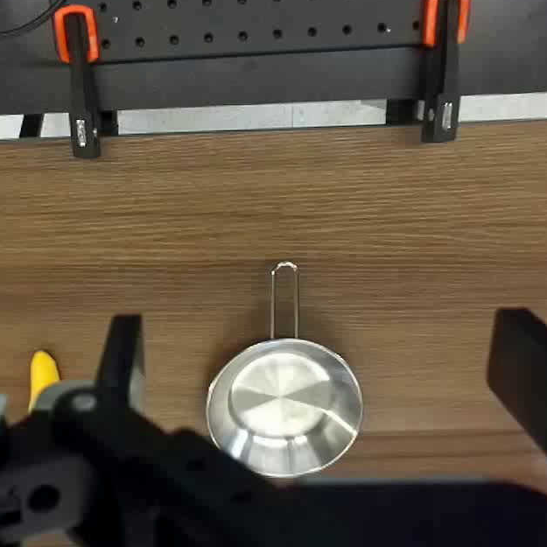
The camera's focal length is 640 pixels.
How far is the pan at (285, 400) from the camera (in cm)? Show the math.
Physical size ≈ 12.0 cm
Opposite edges: (242, 350), (364, 414)
Size in pixels = √((364 − 242)² + (414 − 350)²) = 138 px
Depth = focal length × physical size / size in pixels = 640 × 12.0 / 138 = 55.7 cm
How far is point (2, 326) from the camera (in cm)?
56.4
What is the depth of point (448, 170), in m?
0.51
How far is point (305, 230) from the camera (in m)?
0.53
